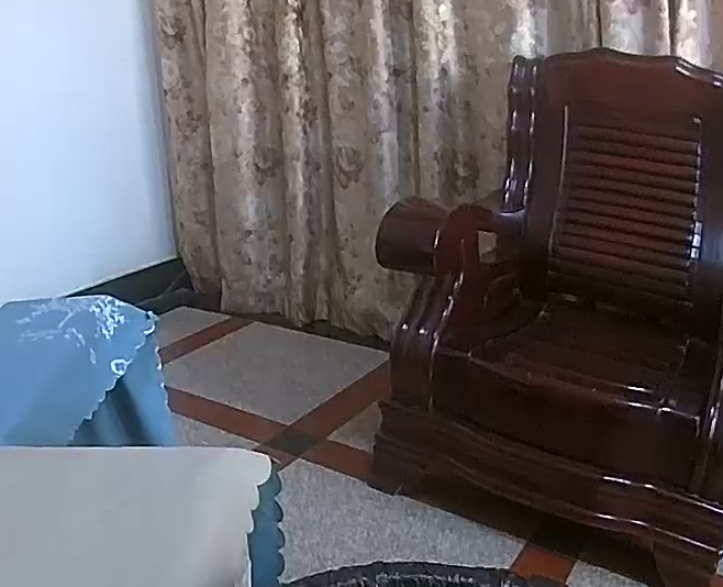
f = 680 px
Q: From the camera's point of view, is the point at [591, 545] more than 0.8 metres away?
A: yes
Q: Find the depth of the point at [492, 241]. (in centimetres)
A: 163.6 centimetres
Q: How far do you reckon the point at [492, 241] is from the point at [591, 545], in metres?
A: 0.736 metres
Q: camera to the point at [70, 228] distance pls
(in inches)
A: 94.1 inches
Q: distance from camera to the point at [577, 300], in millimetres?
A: 1728 millimetres
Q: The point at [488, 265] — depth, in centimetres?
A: 156.2 centimetres
